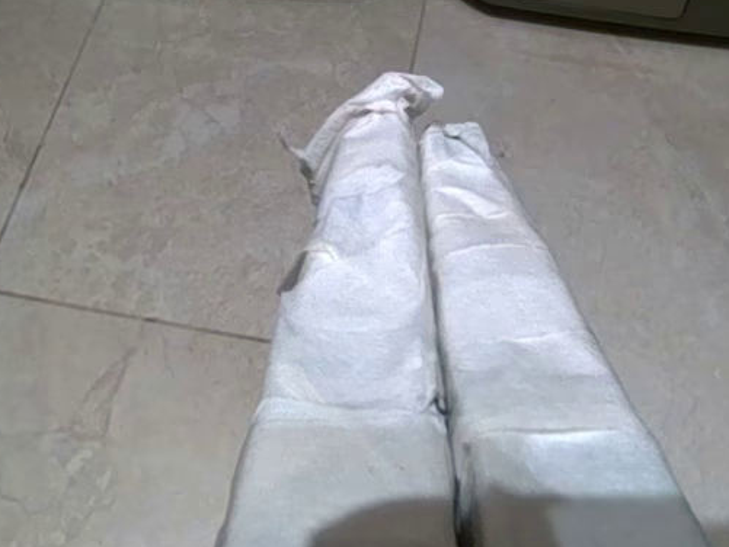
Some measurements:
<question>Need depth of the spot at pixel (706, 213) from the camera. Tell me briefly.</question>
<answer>Close to 88.8 cm.</answer>
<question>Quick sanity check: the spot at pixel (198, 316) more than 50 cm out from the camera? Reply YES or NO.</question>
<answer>YES</answer>
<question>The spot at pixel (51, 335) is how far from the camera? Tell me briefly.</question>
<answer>Somewhere near 84.6 cm.</answer>
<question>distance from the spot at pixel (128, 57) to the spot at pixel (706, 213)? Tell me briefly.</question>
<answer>I'd say 60.6 cm.</answer>
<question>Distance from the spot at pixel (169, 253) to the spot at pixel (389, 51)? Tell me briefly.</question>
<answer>31.8 cm or so.</answer>
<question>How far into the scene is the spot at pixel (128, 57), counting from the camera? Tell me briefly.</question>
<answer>I'd estimate 99.0 cm.</answer>
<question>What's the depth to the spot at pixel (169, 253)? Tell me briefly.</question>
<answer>Somewhere near 88.1 cm.</answer>
